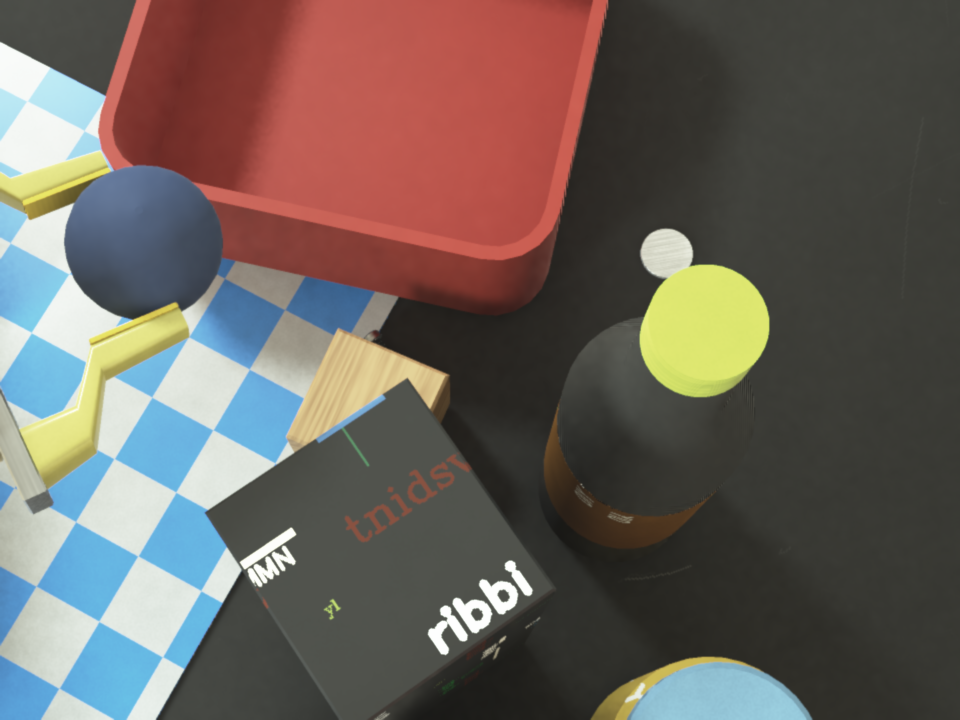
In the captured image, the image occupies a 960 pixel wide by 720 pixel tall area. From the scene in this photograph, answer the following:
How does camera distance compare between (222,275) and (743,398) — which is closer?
(743,398)

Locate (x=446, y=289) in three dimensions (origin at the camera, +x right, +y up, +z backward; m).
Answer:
(-0.013, 0.028, -0.574)

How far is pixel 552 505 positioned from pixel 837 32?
0.26m

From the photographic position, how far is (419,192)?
23.88 inches

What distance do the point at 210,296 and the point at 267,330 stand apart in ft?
0.09

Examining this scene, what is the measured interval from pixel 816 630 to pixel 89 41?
39.4cm

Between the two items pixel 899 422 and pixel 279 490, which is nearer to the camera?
pixel 279 490

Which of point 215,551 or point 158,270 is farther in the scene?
point 215,551

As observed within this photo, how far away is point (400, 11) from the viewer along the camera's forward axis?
2.062 ft

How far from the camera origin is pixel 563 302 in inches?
23.64

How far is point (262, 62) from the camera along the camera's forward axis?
2.038 ft

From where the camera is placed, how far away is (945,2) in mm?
640

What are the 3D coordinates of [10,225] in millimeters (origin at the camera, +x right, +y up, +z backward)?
(-196, 56, -603)

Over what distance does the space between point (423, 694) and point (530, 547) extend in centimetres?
16.0

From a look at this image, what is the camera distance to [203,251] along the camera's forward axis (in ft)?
1.19

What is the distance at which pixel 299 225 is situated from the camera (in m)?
0.54

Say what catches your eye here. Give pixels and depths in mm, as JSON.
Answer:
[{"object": "coin", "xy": [666, 253], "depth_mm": 604}, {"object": "ball", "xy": [143, 241], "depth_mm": 352}]

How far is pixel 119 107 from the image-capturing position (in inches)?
21.50
